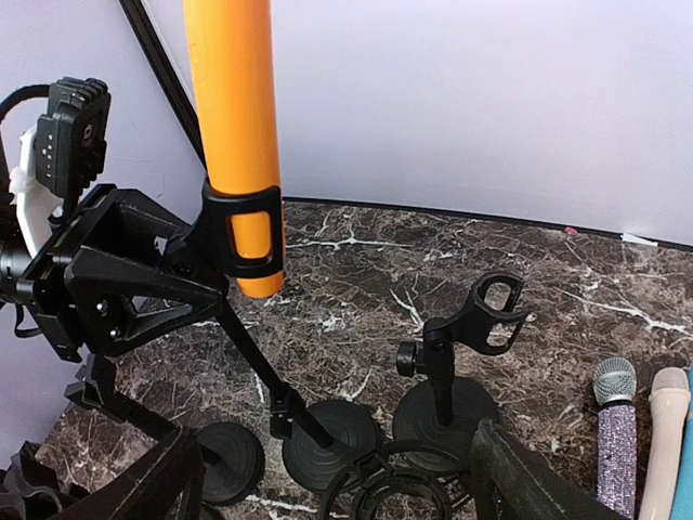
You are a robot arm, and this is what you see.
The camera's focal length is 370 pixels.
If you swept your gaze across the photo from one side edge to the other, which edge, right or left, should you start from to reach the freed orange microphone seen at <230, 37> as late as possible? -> Right.
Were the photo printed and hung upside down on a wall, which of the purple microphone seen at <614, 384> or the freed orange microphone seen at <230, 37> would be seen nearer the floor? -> The freed orange microphone.
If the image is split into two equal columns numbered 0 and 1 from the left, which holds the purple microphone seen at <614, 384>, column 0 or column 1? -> Column 1.
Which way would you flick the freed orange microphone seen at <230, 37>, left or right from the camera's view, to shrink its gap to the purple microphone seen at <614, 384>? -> Right.
